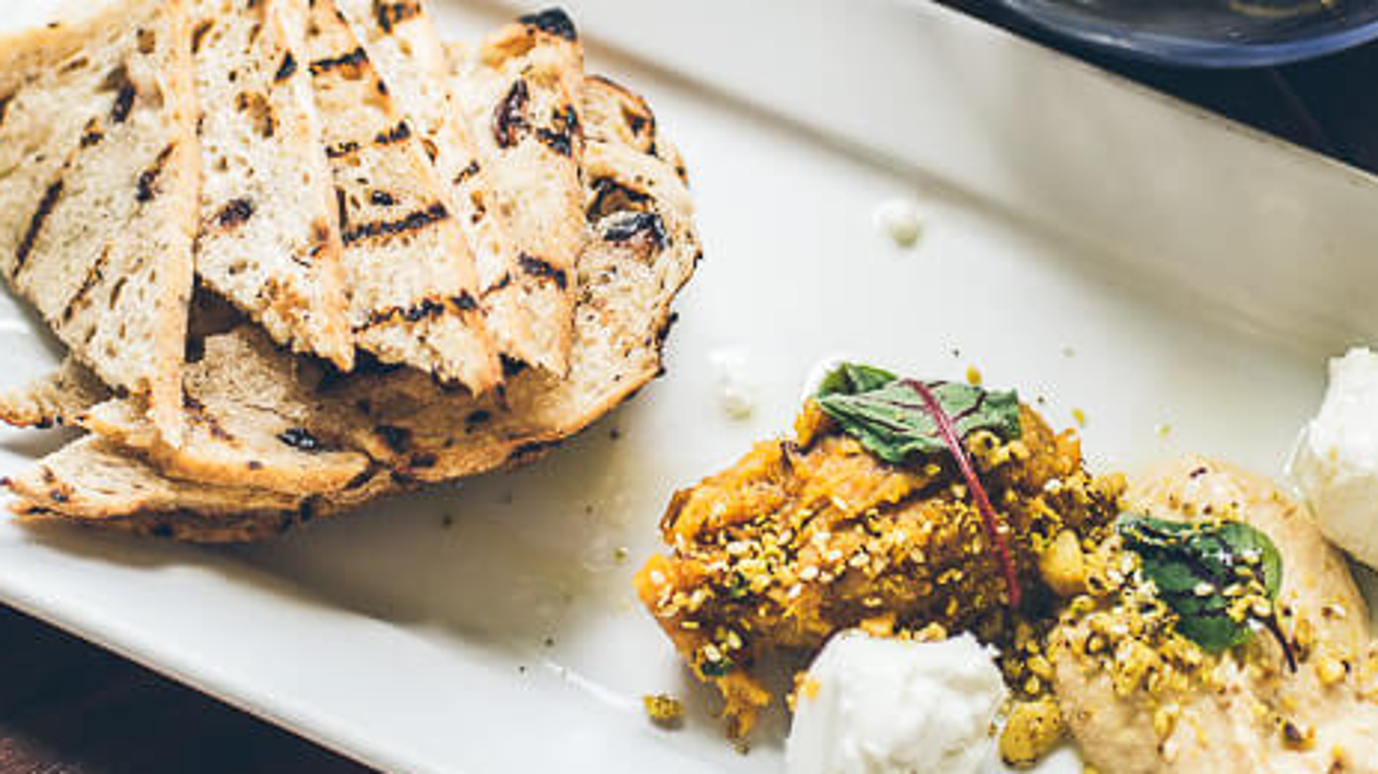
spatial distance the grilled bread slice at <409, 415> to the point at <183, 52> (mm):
79
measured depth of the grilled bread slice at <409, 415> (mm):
518
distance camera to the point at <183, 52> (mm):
538
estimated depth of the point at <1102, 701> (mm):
510
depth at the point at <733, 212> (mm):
567
